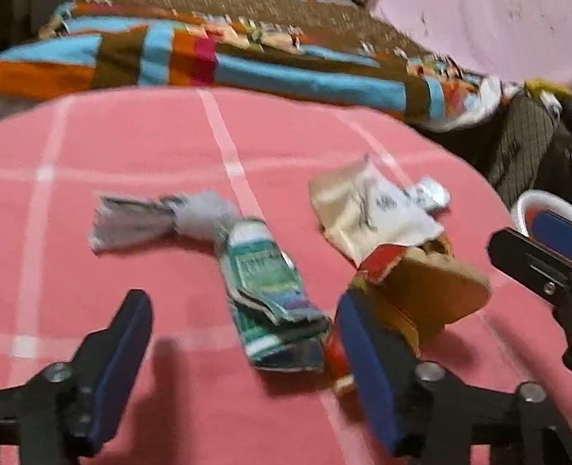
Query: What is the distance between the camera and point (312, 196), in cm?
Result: Looks like 17.8 cm.
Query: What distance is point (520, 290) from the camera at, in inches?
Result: I'd estimate 7.8 in.
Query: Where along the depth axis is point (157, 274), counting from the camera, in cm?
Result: I'd estimate 14.7 cm.
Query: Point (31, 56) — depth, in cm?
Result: The depth is 42.8 cm.
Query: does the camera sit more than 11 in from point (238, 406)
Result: no
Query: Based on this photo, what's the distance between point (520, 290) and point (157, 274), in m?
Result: That's roughly 0.207 m.
